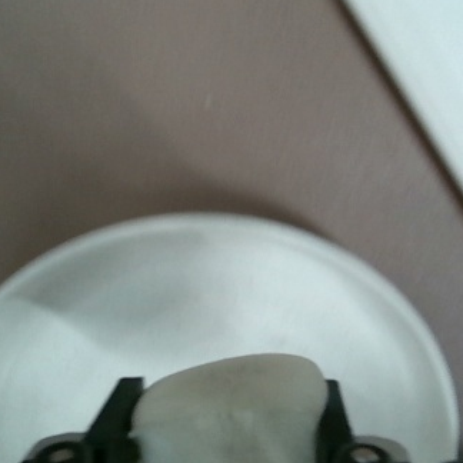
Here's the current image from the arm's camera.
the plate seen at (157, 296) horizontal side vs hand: Left
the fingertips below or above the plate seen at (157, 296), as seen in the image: Below
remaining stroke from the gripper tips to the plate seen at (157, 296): 42 millimeters
